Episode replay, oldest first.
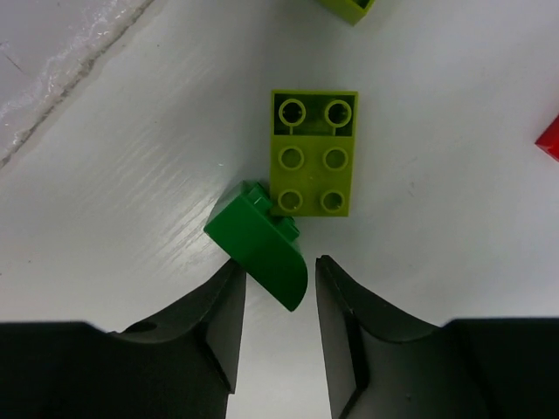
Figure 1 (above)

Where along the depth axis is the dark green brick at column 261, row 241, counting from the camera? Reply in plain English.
12.5 cm, roughly.
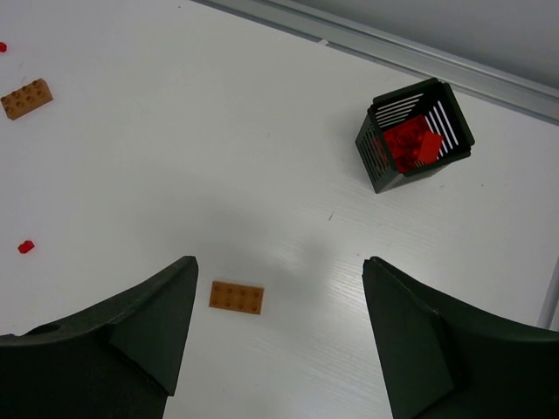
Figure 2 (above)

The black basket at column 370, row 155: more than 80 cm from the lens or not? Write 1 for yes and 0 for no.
0
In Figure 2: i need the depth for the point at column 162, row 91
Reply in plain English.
I'd estimate 46.7 cm.
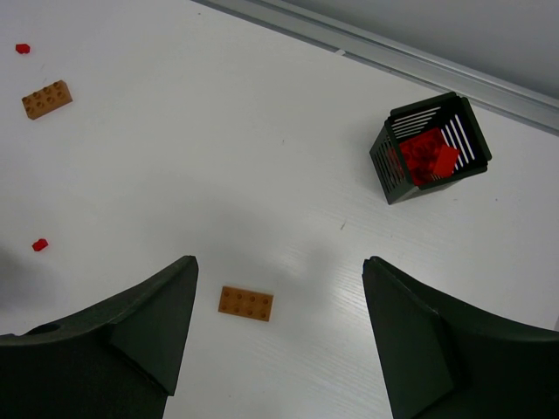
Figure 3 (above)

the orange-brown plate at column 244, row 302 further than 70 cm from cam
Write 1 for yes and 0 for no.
0
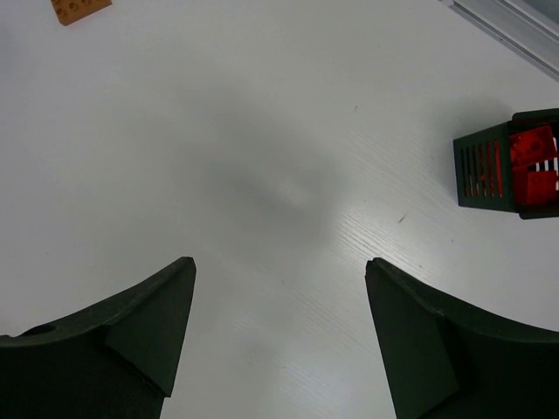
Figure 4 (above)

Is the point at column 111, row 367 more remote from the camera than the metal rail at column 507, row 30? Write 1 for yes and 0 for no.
0
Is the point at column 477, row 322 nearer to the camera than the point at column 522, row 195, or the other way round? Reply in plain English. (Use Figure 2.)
That's the point at column 477, row 322.
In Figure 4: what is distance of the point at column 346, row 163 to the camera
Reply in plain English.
38.6 cm.
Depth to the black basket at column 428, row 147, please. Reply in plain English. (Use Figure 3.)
38.5 cm, roughly.
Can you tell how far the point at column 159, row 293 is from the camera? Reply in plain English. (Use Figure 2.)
Maybe 10.2 cm.
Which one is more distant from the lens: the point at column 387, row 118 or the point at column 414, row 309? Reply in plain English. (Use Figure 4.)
I think the point at column 387, row 118.
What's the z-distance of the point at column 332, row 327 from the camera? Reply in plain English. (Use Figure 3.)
That's 41.3 cm.
